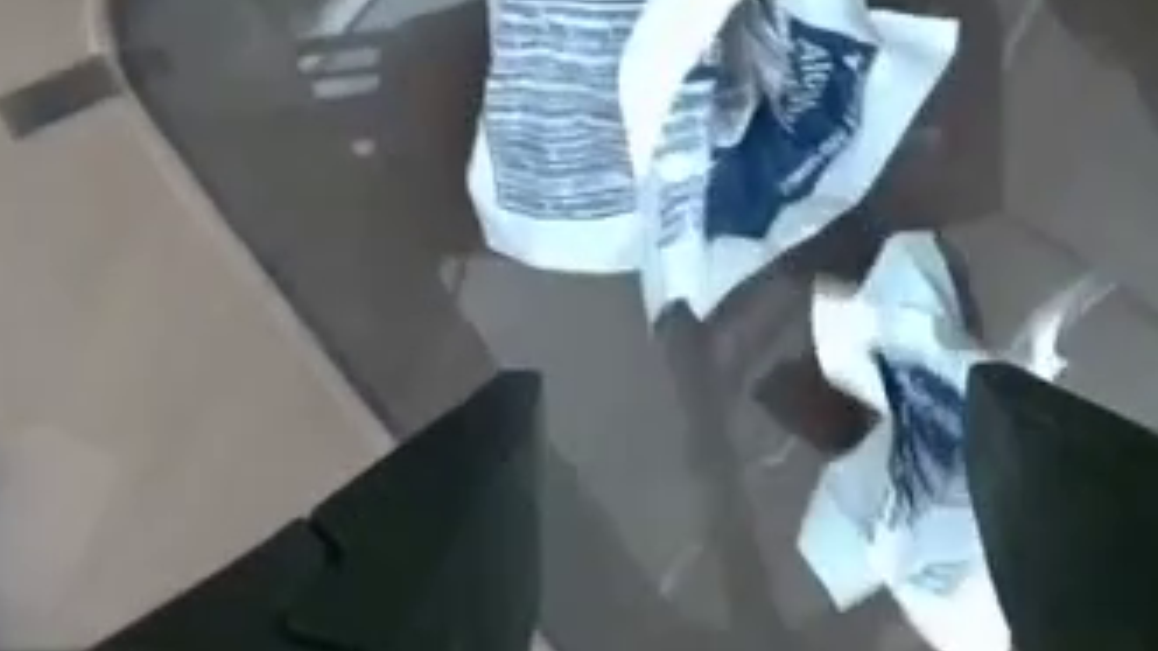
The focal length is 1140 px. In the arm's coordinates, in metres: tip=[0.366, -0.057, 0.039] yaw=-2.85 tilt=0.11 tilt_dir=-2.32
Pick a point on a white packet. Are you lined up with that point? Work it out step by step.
White packet: pixel (708, 89)
Spot straight below the gripper: (706, 303)
Error right in the image ≈ 0.000 m
Error up in the image ≈ 0.026 m
Image right, in the arm's axes = (cos(yaw), sin(yaw)) = (cos(-2.85), sin(-2.85)) = (-0.958, -0.287)
Image up, in the arm's axes = (-sin(yaw), cos(yaw)) = (0.287, -0.958)
Move = error right × image right + error up × image up = 0.000 × (-0.958, -0.287) + 0.026 × (0.287, -0.958) = (0.007, -0.025) m
New position = tip + move = (0.366, -0.057) + (0.007, -0.025) = (0.373, -0.082) m
Distance to move = √(0.007² + (-0.025)²) = 0.026 m
Lined up (within 0.02 m)? 0.026 ≥ 0.02, so no
